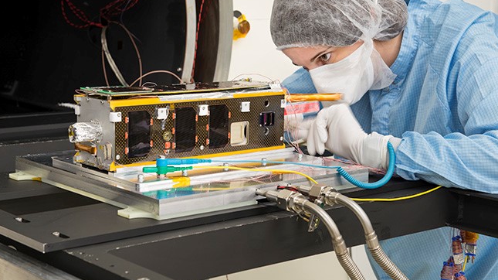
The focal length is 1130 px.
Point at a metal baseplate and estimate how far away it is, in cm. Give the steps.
Location: (189, 182)
Edge pixels: (10, 175), (365, 175)
Apparent size = 365 - 10 = 355 px
True size ≈ 55.1 cm
Distance = focal length × true size / apparent size = 1130 × 55.1 / 355 = 175.4 cm
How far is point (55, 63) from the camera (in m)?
2.688
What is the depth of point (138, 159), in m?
1.776
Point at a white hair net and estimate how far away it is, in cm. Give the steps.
Location: (333, 9)
Edge pixels: (273, 9), (406, 9)
Apparent size = 406 - 273 = 133 px
True size ≈ 23.6 cm
Distance = focal length × true size / apparent size = 1130 × 23.6 / 133 = 200.5 cm
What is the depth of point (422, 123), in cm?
207.5
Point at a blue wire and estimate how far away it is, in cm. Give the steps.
Location: (313, 165)
Edge pixels: (157, 161), (394, 172)
Apparent size = √((394 - 157)² + (172 - 161)²) = 237 px
True size ≈ 37.8 cm
Distance = focal length × true size / apparent size = 1130 × 37.8 / 237 = 180.2 cm
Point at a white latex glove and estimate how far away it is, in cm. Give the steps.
Location: (348, 138)
Edge pixels: (313, 124), (387, 155)
Apparent size = √((387 - 313)² + (155 - 124)²) = 80 px
True size ≈ 14.3 cm
Distance = focal length × true size / apparent size = 1130 × 14.3 / 80 = 202.0 cm
